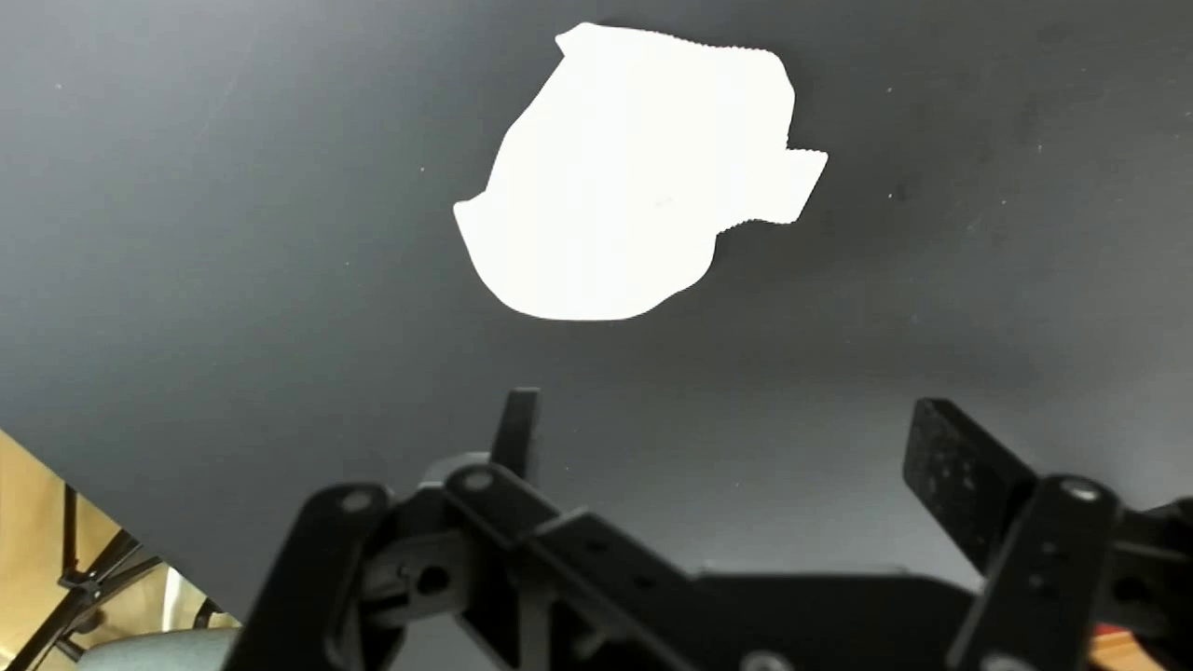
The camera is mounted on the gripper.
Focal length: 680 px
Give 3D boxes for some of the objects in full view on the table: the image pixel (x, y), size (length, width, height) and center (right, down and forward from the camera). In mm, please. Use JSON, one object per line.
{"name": "white candy wrapper", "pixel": [610, 195], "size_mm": [162, 113, 75], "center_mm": [27, -70, 310]}

